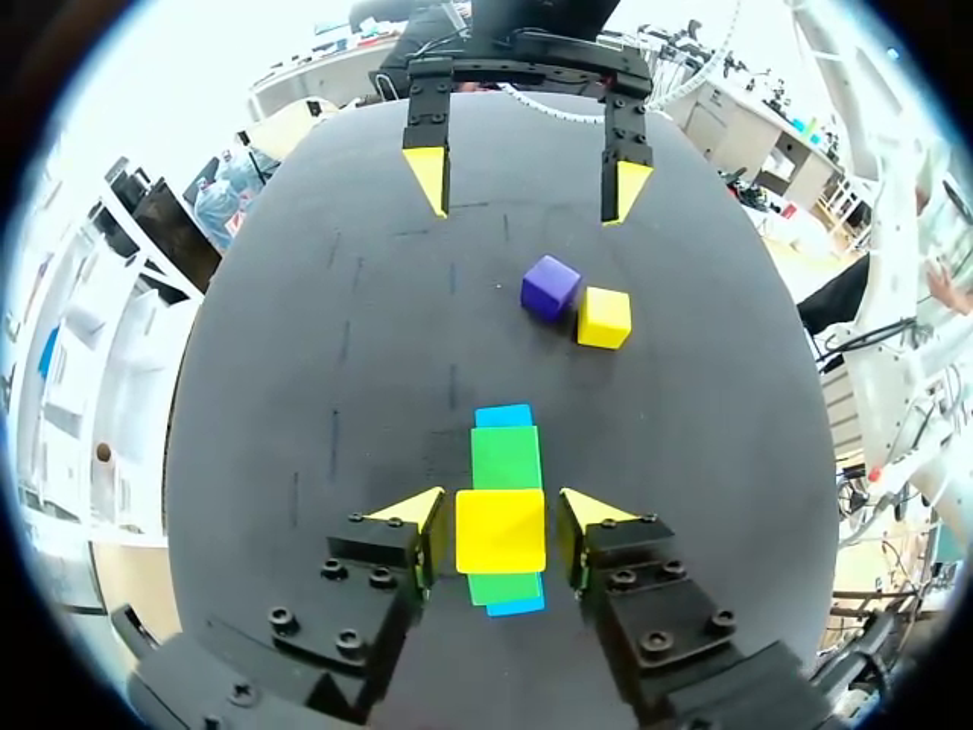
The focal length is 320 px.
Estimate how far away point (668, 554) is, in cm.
6.3
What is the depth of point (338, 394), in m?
0.21
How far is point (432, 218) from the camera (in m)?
0.27
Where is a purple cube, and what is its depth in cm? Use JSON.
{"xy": [549, 288], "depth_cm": 20.7}
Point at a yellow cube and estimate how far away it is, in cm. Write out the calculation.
Location: (605, 311)
Endpoints: (601, 347), (609, 291)
Span in pixels = √((609 − 601)² + (347 − 291)²) = 57 px
Physical span ≈ 3.9 cm
Distance from the camera = focal length × physical span / span in pixels = 320 × 3.9 / 57 = 21.9 cm
